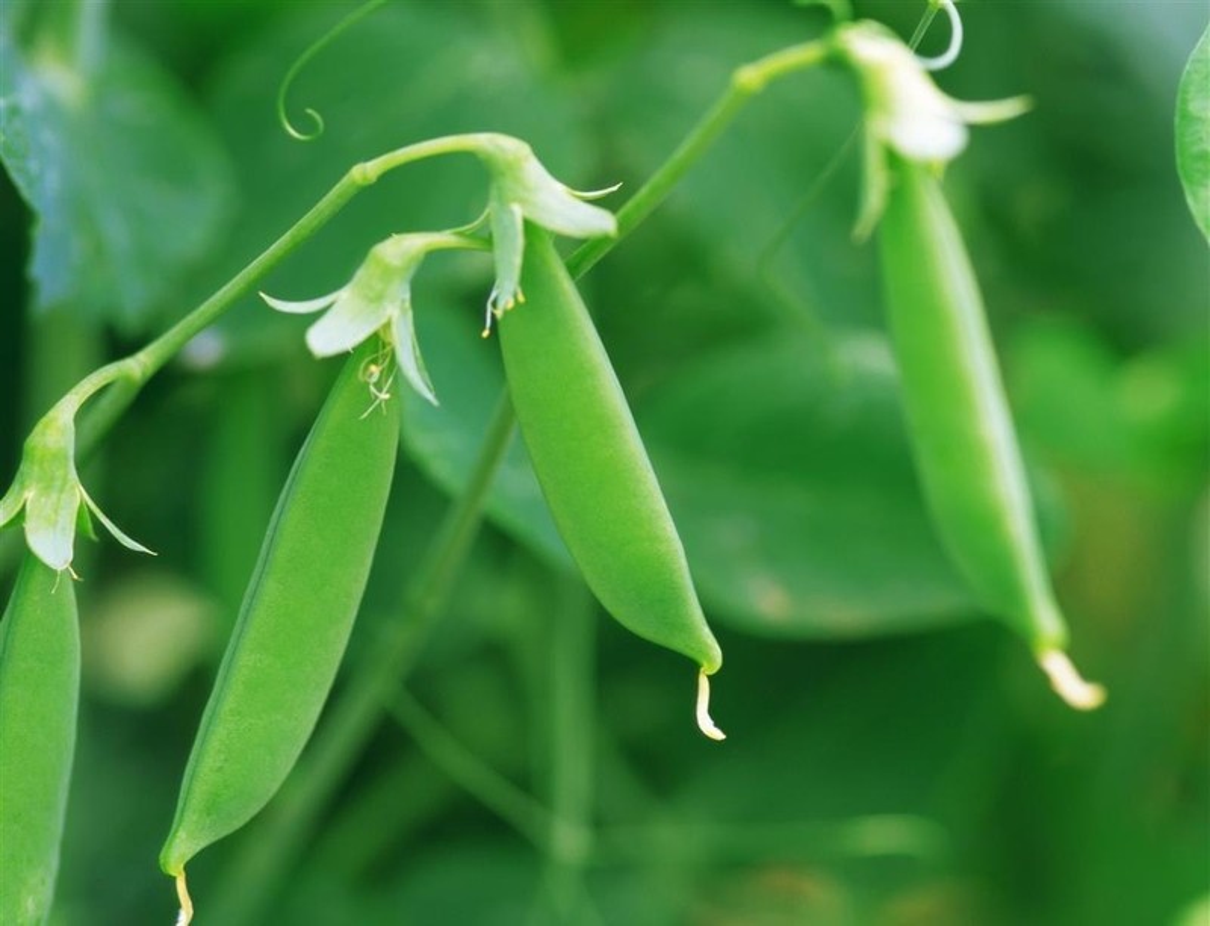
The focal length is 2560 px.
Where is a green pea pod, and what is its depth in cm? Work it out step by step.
Pixel: (292, 616)
Endpoints: (183, 920), (378, 348)
Span in the image = √((378 - 183)² + (920 - 348)²) = 604 px
True span ≈ 7.2 cm
Distance = focal length × true span / span in the image = 2560 × 7.2 / 604 = 30.5 cm
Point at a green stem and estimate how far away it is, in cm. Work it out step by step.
Pixel: (235, 289)
Endpoints: (80, 428), (480, 135)
Span in the image = √((480 - 80)² + (428 - 135)²) = 496 px
True span ≈ 6.0 cm
Distance = focal length × true span / span in the image = 2560 × 6.0 / 496 = 31.0 cm
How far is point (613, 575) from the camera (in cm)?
30.3
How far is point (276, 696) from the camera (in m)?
0.306
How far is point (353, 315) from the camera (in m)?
0.298
